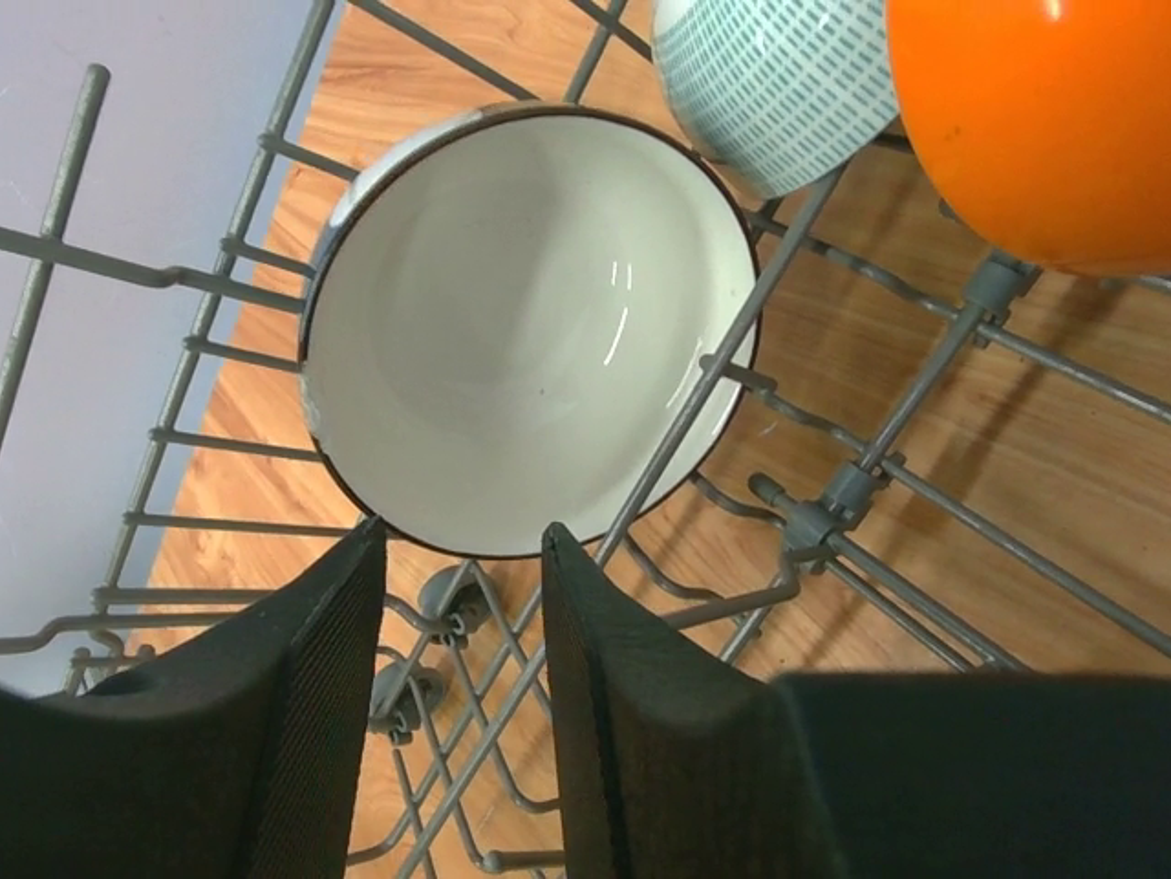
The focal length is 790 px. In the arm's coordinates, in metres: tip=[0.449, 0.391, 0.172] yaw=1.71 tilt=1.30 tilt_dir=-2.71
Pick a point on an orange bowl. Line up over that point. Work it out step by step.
Orange bowl: pixel (1091, 105)
Where the gripper would land: (773, 592)
Gap right in the picture: about 0.104 m
Gap up in the picture: about 0.053 m
Picture right, in the arm's axes = (cos(yaw), sin(yaw)) = (cos(1.71), sin(1.71)) = (-0.139, 0.990)
Picture up, in the arm's axes = (-sin(yaw), cos(yaw)) = (-0.990, -0.139)
Move = gap right * picture right + gap up * picture up = 0.104 * (-0.139, 0.990) + 0.053 * (-0.990, -0.139) = (-0.067, 0.096) m
Goal = tip + move = (0.449, 0.391) + (-0.067, 0.096) = (0.382, 0.487) m
Length of the move = sqrt((-0.067)^2 + 0.096^2) = 0.117 m
Already lined up (within 0.02 m)? 0.117 >= 0.02, so no
